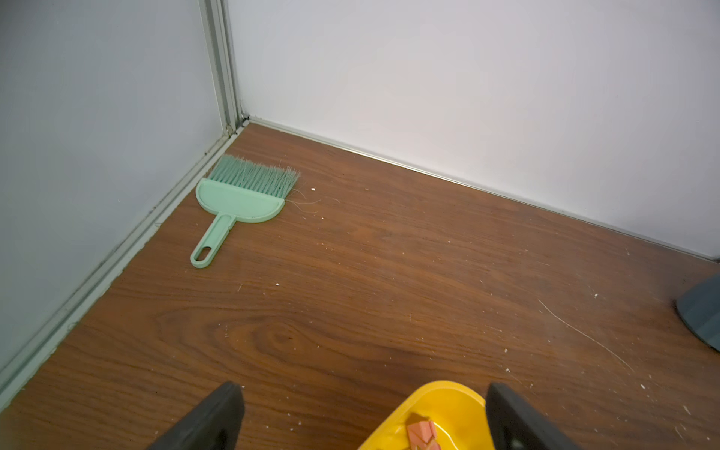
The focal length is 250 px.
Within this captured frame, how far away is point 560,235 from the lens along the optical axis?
1.672ft

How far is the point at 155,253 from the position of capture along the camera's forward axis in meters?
0.308

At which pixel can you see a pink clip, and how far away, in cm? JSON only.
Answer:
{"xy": [421, 432], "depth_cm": 23.7}

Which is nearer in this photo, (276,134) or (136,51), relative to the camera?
(136,51)

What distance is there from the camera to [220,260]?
1.043 feet

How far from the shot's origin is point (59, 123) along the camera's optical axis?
0.246 m

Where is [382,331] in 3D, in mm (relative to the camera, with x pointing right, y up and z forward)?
(27, -99, 305)

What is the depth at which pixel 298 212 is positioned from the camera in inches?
15.46

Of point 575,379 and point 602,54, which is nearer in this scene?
point 575,379

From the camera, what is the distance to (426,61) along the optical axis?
421 millimetres

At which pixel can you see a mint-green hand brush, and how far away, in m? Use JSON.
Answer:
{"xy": [241, 198], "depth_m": 0.380}

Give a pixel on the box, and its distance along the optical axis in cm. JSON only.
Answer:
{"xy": [441, 401], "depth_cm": 23.4}

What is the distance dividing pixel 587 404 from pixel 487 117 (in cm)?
43.2

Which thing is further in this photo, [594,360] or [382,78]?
[382,78]

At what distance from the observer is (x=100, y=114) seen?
0.281 meters

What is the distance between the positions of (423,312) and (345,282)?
0.109 meters

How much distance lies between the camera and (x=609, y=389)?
12.81 inches

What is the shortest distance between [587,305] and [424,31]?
1.589ft

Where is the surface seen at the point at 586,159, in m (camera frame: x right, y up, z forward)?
(0.435, 0.153, 0.485)

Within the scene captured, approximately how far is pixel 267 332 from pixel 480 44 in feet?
1.632
